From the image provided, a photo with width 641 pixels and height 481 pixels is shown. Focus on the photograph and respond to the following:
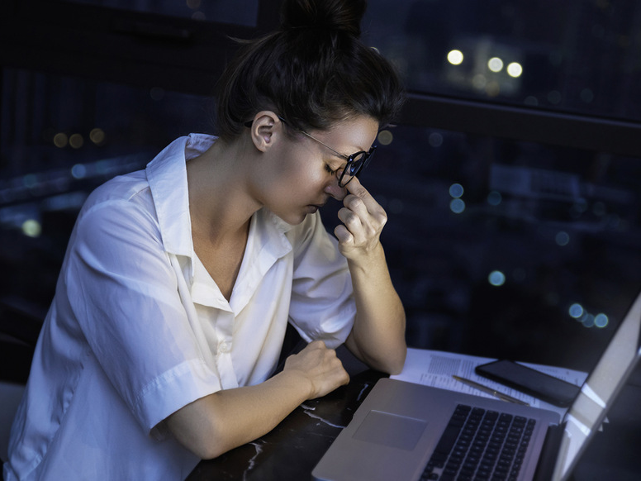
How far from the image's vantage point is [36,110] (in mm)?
2269

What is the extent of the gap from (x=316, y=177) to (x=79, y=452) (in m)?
0.63

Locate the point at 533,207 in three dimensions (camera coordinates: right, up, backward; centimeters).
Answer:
(66, 10, -205)

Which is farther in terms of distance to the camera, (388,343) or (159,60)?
(159,60)

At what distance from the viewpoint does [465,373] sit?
141cm

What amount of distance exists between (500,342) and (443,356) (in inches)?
27.4

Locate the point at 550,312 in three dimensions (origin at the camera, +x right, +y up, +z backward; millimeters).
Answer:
(723, -227, -2083)

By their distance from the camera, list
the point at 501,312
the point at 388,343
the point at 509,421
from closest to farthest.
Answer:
the point at 509,421 < the point at 388,343 < the point at 501,312

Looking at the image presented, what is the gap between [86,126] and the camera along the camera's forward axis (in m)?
2.26

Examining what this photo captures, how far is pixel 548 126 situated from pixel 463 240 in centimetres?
47

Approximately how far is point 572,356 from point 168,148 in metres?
1.42

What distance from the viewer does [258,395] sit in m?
1.11

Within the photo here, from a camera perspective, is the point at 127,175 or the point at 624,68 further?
the point at 624,68

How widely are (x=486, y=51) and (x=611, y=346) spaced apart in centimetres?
109

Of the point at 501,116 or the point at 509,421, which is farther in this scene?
the point at 501,116

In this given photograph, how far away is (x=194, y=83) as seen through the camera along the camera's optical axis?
193cm

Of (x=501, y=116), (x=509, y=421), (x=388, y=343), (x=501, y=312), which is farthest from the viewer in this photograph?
(x=501, y=312)

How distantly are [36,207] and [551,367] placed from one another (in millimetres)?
1789

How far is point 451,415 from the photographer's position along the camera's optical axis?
1161 millimetres

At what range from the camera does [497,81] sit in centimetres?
193

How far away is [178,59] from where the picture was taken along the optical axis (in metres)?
1.94

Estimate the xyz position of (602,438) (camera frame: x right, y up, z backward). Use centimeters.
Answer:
(51, -36, -119)

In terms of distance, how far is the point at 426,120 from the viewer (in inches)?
72.2
